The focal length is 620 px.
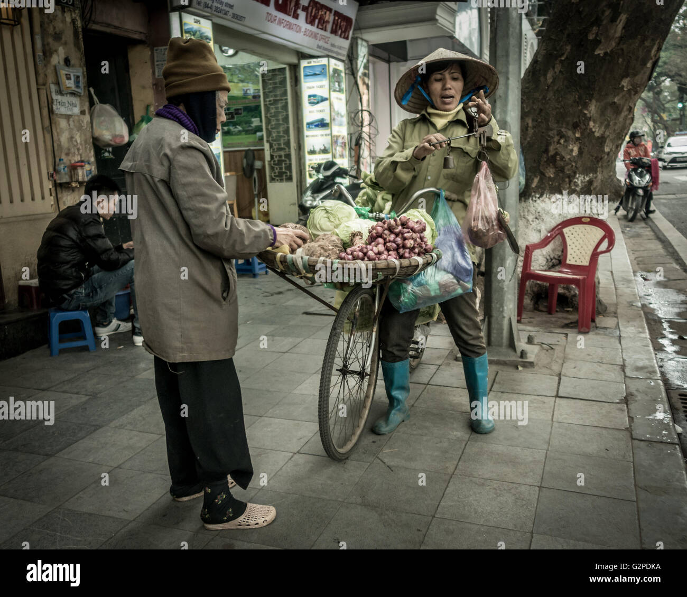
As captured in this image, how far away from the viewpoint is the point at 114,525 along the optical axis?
110 inches

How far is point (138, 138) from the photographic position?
251cm

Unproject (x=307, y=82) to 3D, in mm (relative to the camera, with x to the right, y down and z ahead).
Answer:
(-620, -3705, 10688)

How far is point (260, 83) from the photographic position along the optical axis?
36.5 ft

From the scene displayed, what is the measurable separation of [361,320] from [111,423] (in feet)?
5.70

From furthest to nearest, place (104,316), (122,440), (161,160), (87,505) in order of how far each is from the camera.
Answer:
(104,316), (122,440), (87,505), (161,160)

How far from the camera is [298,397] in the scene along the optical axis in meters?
4.28

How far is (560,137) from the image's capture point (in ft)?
20.5

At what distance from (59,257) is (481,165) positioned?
140 inches

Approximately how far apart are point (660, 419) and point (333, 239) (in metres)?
2.29

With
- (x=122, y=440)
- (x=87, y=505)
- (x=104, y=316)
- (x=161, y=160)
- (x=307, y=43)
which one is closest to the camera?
(x=161, y=160)

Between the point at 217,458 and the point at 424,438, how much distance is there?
4.48 ft

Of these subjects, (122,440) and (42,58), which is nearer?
(122,440)

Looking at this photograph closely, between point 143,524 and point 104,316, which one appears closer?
point 143,524

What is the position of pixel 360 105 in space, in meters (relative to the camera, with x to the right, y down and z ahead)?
(0.34, -3.84, 12.41)

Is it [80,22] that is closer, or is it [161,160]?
[161,160]

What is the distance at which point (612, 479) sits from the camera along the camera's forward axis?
3.07m

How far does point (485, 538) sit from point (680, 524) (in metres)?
0.86

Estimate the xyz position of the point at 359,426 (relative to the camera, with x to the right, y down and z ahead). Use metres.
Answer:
(0.09, 0.73, 3.56)

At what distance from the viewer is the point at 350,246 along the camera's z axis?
3.17 meters

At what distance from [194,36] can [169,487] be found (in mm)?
5629

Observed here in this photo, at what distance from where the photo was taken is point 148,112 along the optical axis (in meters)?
7.41
